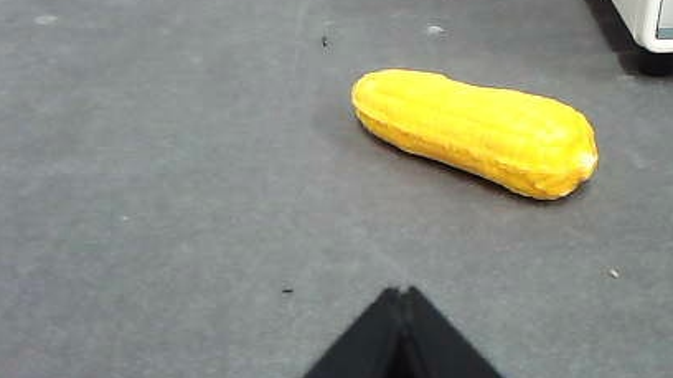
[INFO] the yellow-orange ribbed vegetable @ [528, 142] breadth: 4.0 cm.
